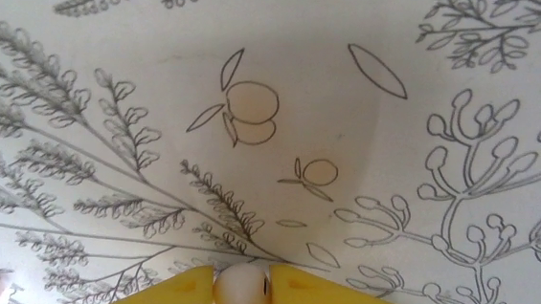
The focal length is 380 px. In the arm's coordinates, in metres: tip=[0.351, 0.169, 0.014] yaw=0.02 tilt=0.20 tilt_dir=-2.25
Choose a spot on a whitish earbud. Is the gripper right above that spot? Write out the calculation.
Whitish earbud: at (241, 288)
Spot straight below the gripper: (242, 284)
Gap right in the picture ≈ 0.000 m
Gap up in the picture ≈ 0.006 m
Picture right, in the arm's axes = (cos(yaw), sin(yaw)) = (cos(0.02), sin(0.02)) = (1.000, 0.020)
Picture up, in the arm's axes = (-sin(yaw), cos(yaw)) = (-0.020, 1.000)
Move = gap right × picture right + gap up × picture up = 0.000 × (1.000, 0.020) + 0.006 × (-0.020, 1.000) = (0.000, 0.006) m
Goal = tip + move = (0.351, 0.169) + (0.000, 0.006) = (0.351, 0.175) m
Length of the move = √(0.000² + 0.006²) = 0.006 m
Lined up (within 0.02 m)? 0.006 < 0.02, so yes
